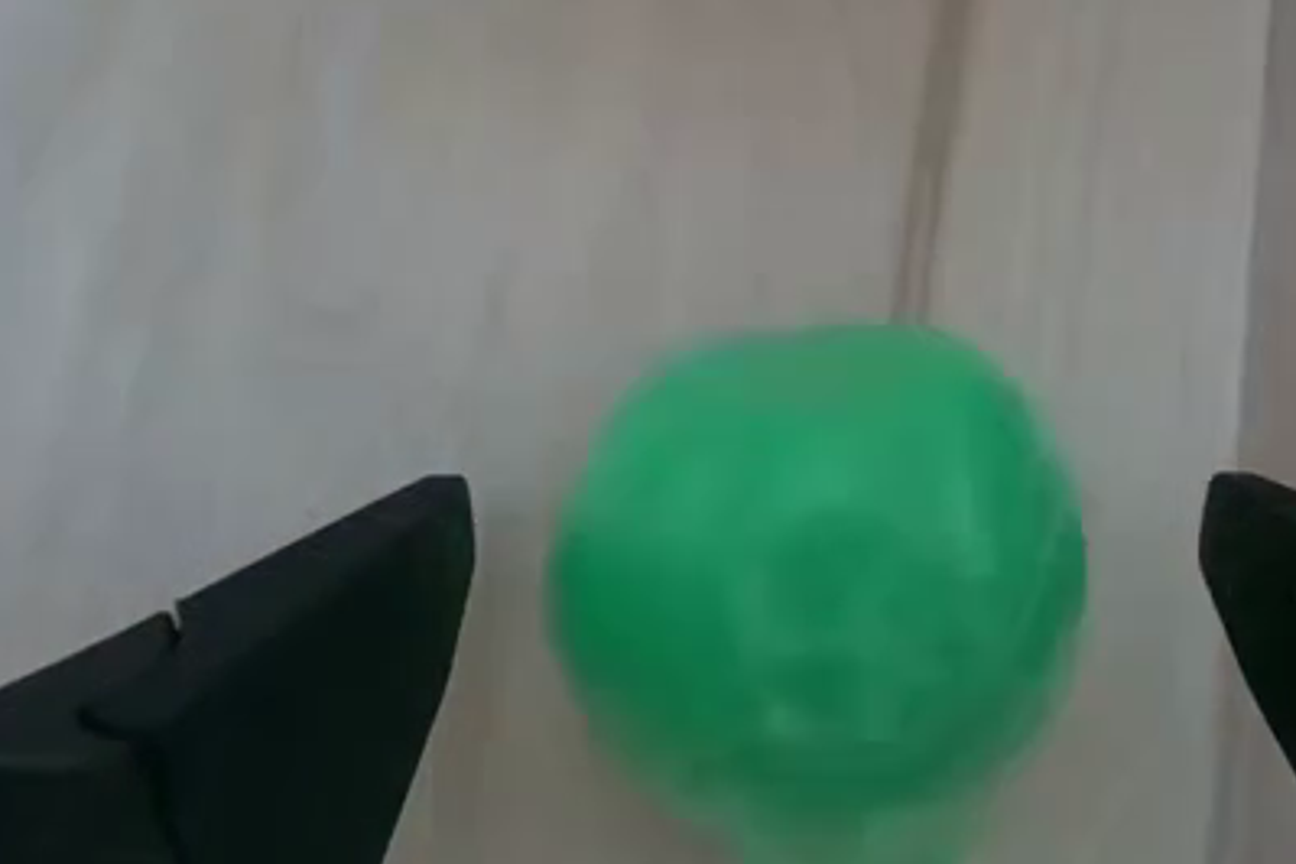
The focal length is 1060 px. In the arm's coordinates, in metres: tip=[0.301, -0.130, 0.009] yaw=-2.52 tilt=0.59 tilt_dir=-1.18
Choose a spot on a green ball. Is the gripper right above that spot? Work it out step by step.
Green ball: pixel (823, 589)
Where the gripper would land: (849, 533)
Error right in the image ≈ -0.005 m
Error up in the image ≈ -0.006 m
Image right, in the arm's axes = (cos(yaw), sin(yaw)) = (cos(-2.52), sin(-2.52)) = (-0.813, -0.582)
Image up, in the arm's axes = (-sin(yaw), cos(yaw)) = (0.582, -0.813)
Move = error right × image right + error up × image up = -0.005 × (-0.813, -0.582) + (-0.006) × (0.582, -0.813) = (0.001, 0.008) m
Goal = tip + move = (0.301, -0.130) + (0.001, 0.008) = (0.302, -0.122) m
Length of the move = √(0.001² + 0.008²) = 0.008 m
Lined up (within 0.02 m)? 0.008 < 0.02, so yes
